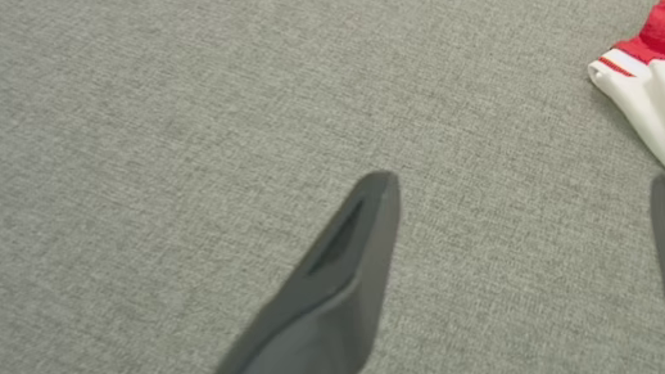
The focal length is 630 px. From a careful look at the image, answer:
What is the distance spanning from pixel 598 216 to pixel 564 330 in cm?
4.4

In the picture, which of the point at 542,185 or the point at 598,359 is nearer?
the point at 598,359

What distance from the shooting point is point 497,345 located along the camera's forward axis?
0.559 ft

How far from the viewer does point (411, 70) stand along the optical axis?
239 mm

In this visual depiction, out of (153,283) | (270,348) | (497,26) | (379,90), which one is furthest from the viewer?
(497,26)

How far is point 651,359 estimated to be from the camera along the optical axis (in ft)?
0.534

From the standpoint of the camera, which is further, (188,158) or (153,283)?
(188,158)

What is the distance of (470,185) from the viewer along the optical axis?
20.3 cm

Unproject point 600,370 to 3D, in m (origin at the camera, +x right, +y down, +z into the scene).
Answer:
(0.073, 0.052, 0.163)

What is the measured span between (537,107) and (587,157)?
0.096 feet

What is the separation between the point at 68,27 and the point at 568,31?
197 mm

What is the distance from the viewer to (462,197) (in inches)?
7.90

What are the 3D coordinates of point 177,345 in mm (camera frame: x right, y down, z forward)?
(-39, 41, 180)

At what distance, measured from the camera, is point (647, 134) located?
207mm

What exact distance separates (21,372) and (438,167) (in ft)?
0.413

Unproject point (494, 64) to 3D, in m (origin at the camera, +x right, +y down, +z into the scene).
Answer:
(0.064, -0.049, 0.242)

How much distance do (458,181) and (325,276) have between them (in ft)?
0.420

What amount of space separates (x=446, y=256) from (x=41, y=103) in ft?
0.472

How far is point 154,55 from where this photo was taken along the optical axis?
24.7 cm

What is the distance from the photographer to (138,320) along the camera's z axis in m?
0.185

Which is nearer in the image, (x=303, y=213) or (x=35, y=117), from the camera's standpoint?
(x=303, y=213)

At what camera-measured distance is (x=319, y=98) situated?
0.230m

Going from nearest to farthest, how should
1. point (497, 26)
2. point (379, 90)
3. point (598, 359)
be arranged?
point (598, 359) → point (379, 90) → point (497, 26)
